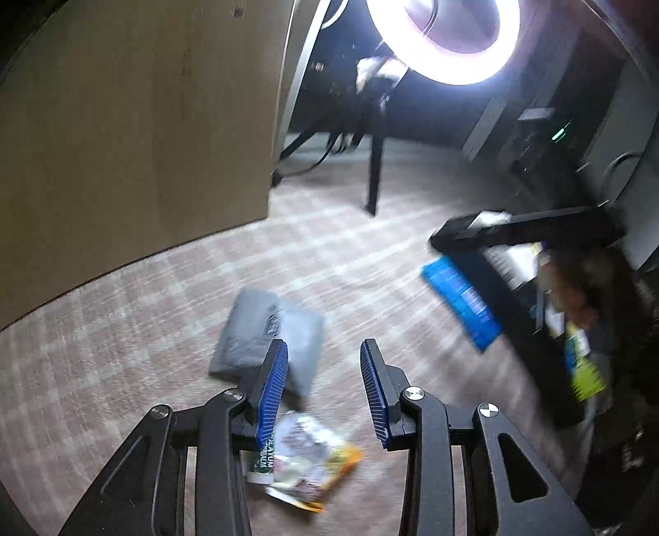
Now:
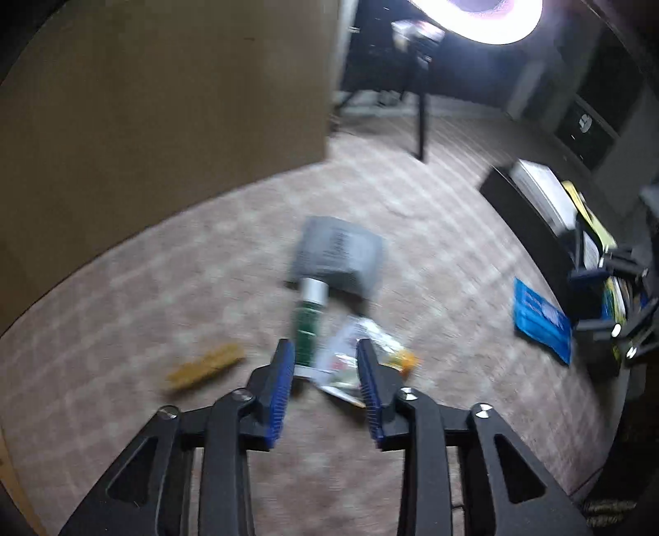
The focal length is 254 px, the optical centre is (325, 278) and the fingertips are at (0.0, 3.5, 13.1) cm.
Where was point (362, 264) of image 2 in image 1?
[297, 353]
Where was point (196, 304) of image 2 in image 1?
[120, 390]
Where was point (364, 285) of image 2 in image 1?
[299, 381]
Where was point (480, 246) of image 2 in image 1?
[434, 312]
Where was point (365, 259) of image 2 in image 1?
[301, 347]
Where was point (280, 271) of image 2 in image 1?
[205, 359]
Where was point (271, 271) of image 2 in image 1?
[196, 358]
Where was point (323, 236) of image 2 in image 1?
[256, 315]
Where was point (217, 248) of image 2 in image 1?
[140, 326]
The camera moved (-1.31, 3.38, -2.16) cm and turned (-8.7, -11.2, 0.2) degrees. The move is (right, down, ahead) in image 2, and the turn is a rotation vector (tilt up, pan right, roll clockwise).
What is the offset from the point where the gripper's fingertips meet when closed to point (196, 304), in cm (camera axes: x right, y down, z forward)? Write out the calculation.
In image 1: (120, 390)
Lens distortion: too large to triangulate
Depth ≈ 16.4 cm
Right of the camera ≈ -9.2 cm
Down from the camera ≈ 1.8 cm
Offset = (right, down, depth) - fingertips = (-9.2, 1.8, 16.4) - (0.0, 3.5, 13.1) = (-9.2, -1.7, 3.3) cm
Would the fingertips close on that exact spot? no
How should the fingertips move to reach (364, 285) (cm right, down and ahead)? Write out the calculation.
In image 1: (299, 381)
Lens distortion: too large to triangulate
Depth ≈ 17.6 cm
Right of the camera = (x - centre x) × depth / focal length = (364 - 325) × 17.6 / 254 = 2.7 cm
Down from the camera = (y - centre y) × depth / focal length = (285 - 278) × 17.6 / 254 = 0.5 cm
Offset = (right, down, depth) - fingertips = (2.7, 0.5, 17.6) - (0.0, 3.5, 13.1) = (2.7, -3.0, 4.5) cm
Would the fingertips close on that exact spot? no
